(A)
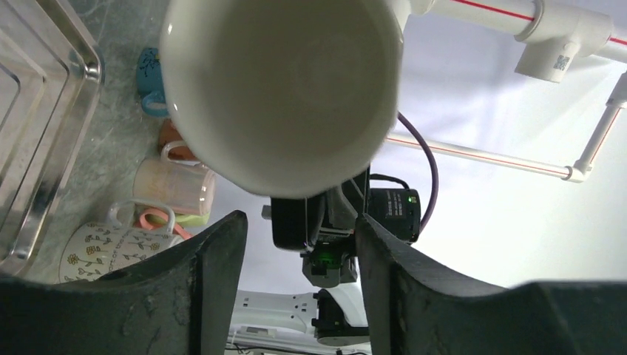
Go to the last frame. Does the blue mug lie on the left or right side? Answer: left
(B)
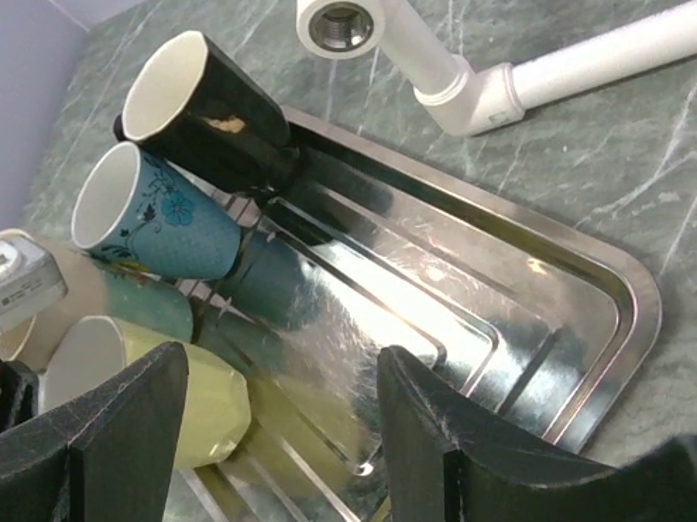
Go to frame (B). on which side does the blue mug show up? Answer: left
